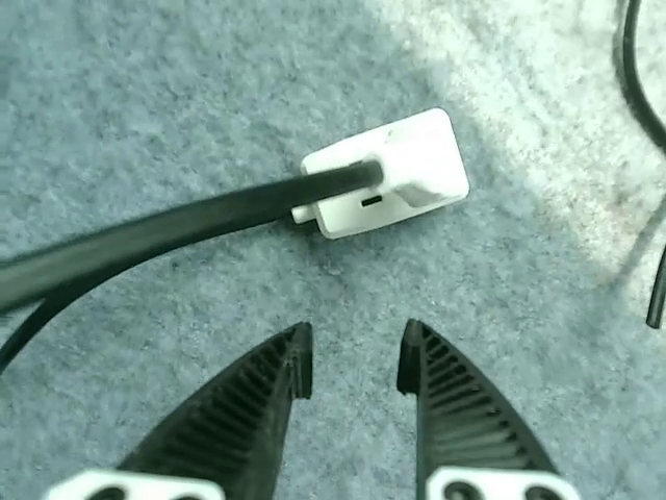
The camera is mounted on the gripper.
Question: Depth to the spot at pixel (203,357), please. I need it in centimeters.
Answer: 16.5

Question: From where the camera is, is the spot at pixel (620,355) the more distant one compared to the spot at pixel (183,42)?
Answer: Yes.

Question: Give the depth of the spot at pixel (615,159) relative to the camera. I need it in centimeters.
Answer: 17.8

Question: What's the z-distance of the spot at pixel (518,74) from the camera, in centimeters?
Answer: 17.0

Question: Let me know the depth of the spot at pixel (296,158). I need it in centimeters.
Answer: 16.3

